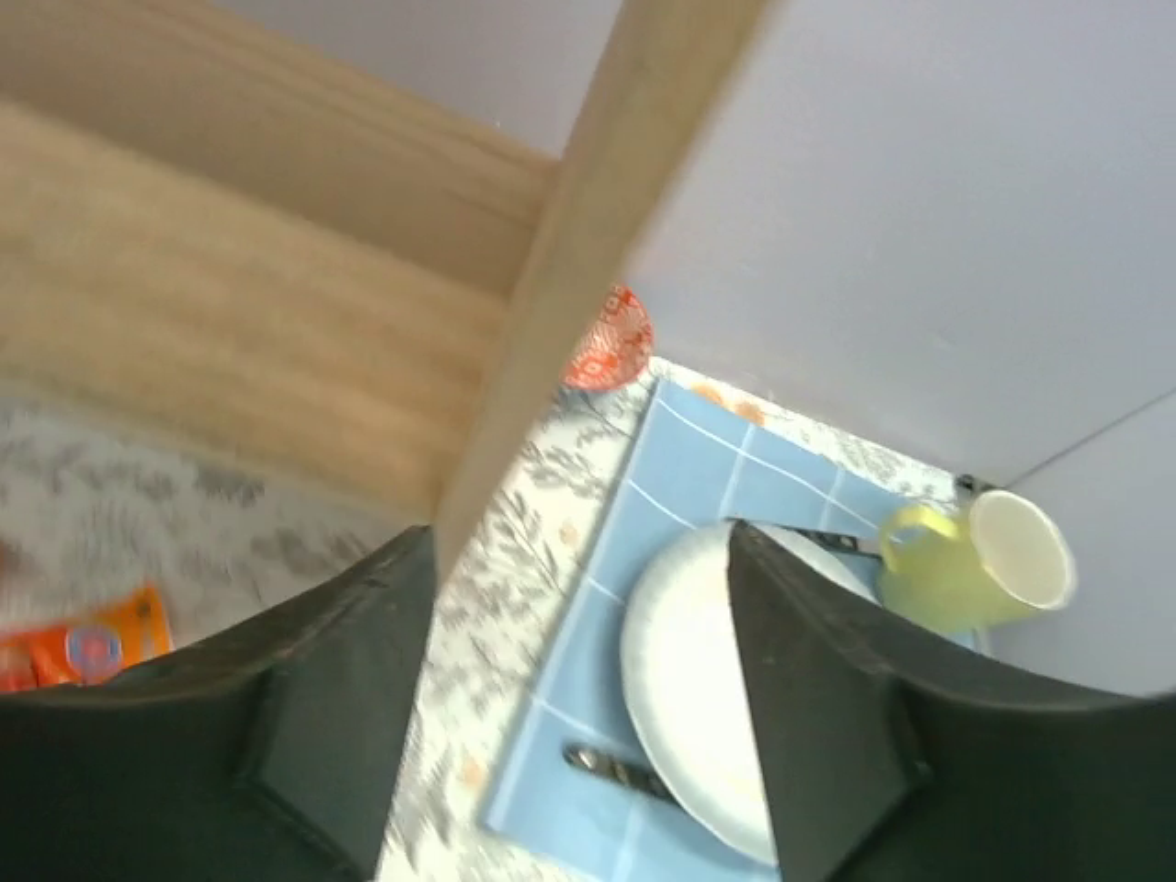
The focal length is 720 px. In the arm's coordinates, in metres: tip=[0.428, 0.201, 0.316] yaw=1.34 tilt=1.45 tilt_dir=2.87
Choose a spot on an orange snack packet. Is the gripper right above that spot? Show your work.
Orange snack packet: pixel (83, 651)
Going straight down, the gripper lands at: (494, 656)
Error right in the picture ≈ -0.162 m
Error up in the picture ≈ 0.038 m
Picture right, in the arm's axes = (cos(yaw), sin(yaw)) = (cos(1.34), sin(1.34)) = (0.229, 0.973)
Picture up, in the arm's axes = (-sin(yaw), cos(yaw)) = (-0.973, 0.229)
Move = error right × picture right + error up × picture up = -0.162 × (0.229, 0.973) + 0.038 × (-0.973, 0.229) = (-0.074, -0.149) m
Target = tip + move = (0.428, 0.201) + (-0.074, -0.149) = (0.354, 0.052) m
Length of the move = √((-0.074)² + (-0.149)²) = 0.166 m
Lined up (within 0.02 m)? 0.166 ≥ 0.02, so no
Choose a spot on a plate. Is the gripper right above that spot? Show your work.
Plate: pixel (680, 653)
Going straight down, the gripper lands at: (494, 656)
Error right in the picture ≈ 0.157 m
Error up in the picture ≈ 0.075 m
Picture right, in the arm's axes = (cos(yaw), sin(yaw)) = (cos(1.34), sin(1.34)) = (0.229, 0.973)
Picture up, in the arm's axes = (-sin(yaw), cos(yaw)) = (-0.973, 0.229)
Move = error right × picture right + error up × picture up = 0.157 × (0.229, 0.973) + 0.075 × (-0.973, 0.229) = (-0.037, 0.170) m
Target = tip + move = (0.428, 0.201) + (-0.037, 0.170) = (0.391, 0.371) m
Length of the move = √((-0.037)² + 0.170²) = 0.174 m
Lined up (within 0.02 m)? 0.174 ≥ 0.02, so no
